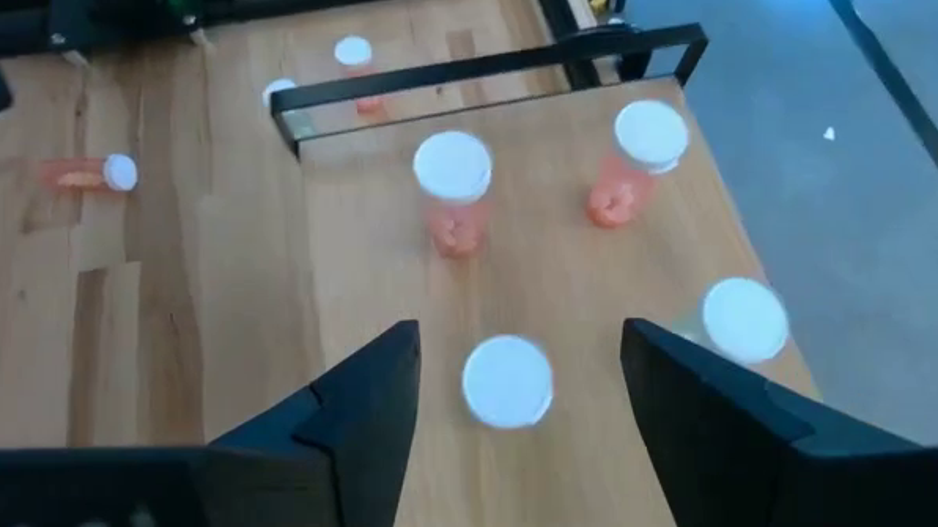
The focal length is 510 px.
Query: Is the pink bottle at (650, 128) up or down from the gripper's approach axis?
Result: Up
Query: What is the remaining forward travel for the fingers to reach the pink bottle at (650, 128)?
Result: 9.0 centimetres
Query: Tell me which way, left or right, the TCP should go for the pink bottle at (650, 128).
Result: Right
